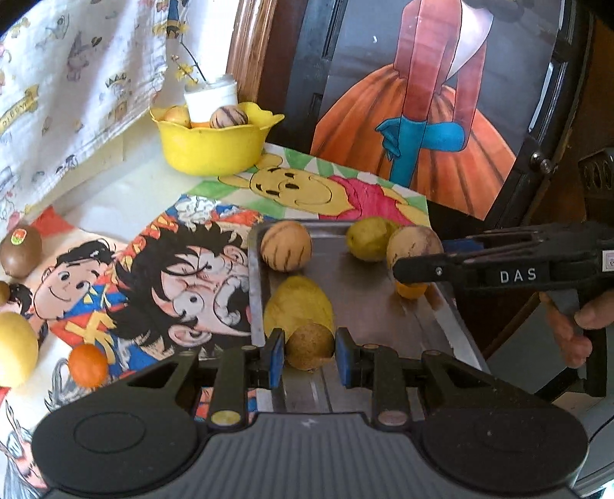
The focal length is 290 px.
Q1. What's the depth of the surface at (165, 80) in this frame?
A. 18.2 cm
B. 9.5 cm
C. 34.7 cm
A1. C

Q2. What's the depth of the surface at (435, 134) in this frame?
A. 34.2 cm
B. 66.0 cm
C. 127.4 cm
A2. B

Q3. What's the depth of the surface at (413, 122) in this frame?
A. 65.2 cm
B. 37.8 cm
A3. A

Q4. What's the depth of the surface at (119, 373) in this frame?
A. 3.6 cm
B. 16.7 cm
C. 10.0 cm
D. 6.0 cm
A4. B

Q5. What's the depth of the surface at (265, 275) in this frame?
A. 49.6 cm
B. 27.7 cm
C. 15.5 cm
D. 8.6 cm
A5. B

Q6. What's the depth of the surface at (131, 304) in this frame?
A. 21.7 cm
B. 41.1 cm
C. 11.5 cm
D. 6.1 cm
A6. A

